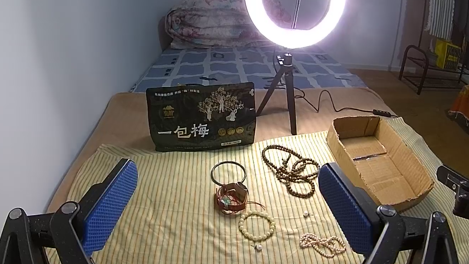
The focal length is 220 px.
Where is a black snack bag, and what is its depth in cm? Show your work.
Pixel: (201, 117)
Endpoints: (148, 120), (256, 114)
Size in the image = √((256 − 148)² + (120 − 114)²) = 108 px
Real size ≈ 23.9 cm
Distance from the camera = focal length × real size ÷ size in the image = 220 × 23.9 ÷ 108 = 48.7 cm
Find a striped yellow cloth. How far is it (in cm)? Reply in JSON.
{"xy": [161, 231], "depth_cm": 30.9}
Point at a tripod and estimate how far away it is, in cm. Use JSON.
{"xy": [290, 97], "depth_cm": 54.1}
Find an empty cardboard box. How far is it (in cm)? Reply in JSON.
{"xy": [379, 163], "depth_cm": 41.0}
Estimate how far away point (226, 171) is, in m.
0.438
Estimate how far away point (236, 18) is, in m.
1.219
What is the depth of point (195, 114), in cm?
47.3
